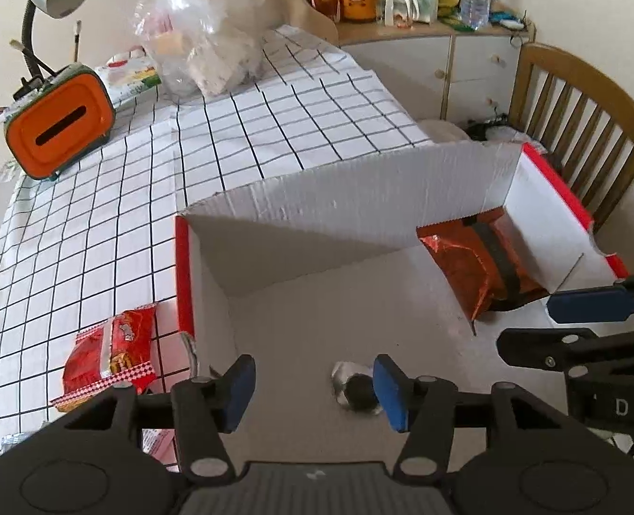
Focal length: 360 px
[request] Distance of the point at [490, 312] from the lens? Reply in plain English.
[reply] Around 0.273 metres.
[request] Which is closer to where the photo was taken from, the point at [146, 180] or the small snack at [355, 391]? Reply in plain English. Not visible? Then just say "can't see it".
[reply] Looks like the small snack at [355, 391].
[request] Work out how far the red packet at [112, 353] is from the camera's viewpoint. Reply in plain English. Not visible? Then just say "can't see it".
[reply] Close to 0.240 metres.
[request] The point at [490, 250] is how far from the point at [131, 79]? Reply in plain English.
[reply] It comes to 0.765 metres.
